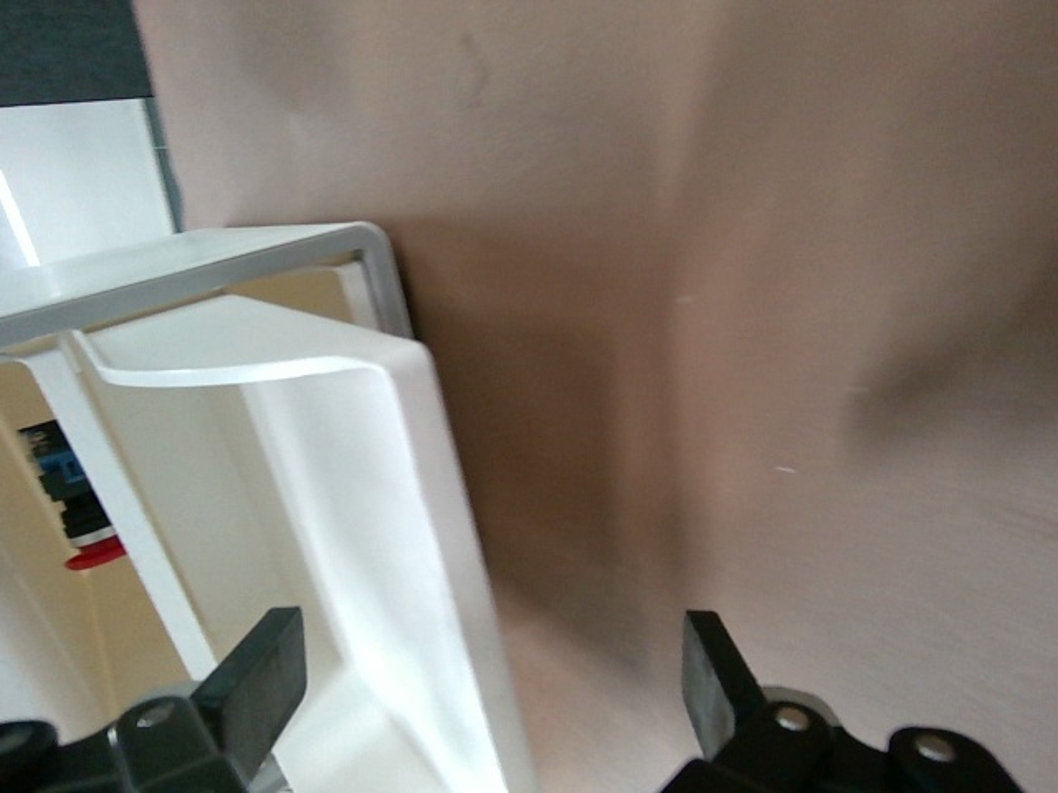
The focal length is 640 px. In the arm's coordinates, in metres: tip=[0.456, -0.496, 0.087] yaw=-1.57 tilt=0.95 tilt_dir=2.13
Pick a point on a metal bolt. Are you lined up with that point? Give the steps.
Metal bolt: at (934, 747)
Where the gripper would land if lowered straight down: (712, 496)
Gap right in the image ≈ 0.087 m
Gap up in the image ≈ 0.042 m, after correcting for the viewing angle (in raw pixels, the point is below the landing spot)
Image right, in the arm's axes = (cos(yaw), sin(yaw)) = (cos(-1.57), sin(-1.57)) = (0.001, -1.000)
Image up, in the arm's axes = (-sin(yaw), cos(yaw)) = (1.000, 0.001)
Move = gap right * image right + gap up * image up = 0.087 * (0.001, -1.000) + 0.042 * (1.000, 0.001) = (0.042, -0.087) m
Target = tip + move = (0.456, -0.496) + (0.042, -0.087) = (0.498, -0.583) m
Length of the move = sqrt(0.042^2 + (-0.087)^2) = 0.097 m
Lined up (within 0.02 m)? 0.097 >= 0.02, so no
